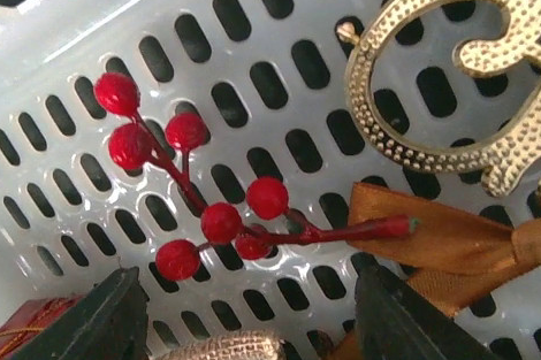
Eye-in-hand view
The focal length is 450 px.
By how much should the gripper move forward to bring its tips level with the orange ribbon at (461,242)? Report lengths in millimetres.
5 millimetres.
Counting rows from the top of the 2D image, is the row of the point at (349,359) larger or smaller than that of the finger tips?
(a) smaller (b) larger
b
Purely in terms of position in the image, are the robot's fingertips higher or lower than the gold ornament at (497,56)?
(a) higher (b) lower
b
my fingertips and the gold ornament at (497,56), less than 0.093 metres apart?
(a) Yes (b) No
a
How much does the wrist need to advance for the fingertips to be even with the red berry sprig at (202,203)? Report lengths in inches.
0.7 inches.
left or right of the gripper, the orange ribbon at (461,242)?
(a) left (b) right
b
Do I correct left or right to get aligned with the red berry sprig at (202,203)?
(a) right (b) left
b
